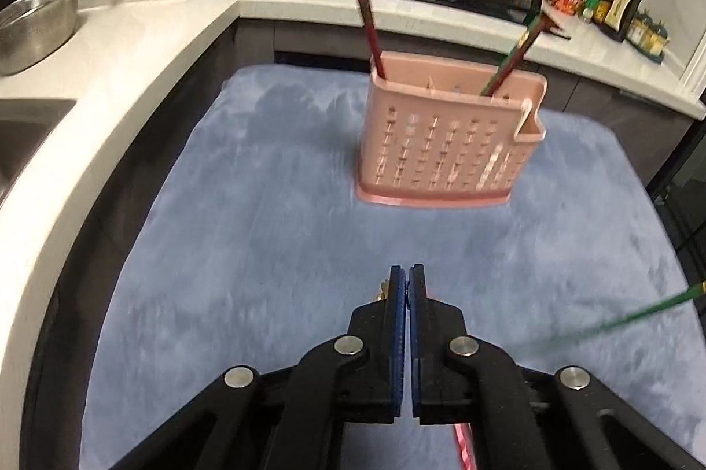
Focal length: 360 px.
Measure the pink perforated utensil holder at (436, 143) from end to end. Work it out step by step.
Real size ≈ 16.0 cm
Endpoints: (443, 206), (463, 61)
Size in the image = √((463 - 443)² + (206 - 61)²) = 146 px
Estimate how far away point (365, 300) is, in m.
0.31
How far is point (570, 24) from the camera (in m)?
0.93
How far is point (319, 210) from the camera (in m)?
0.36
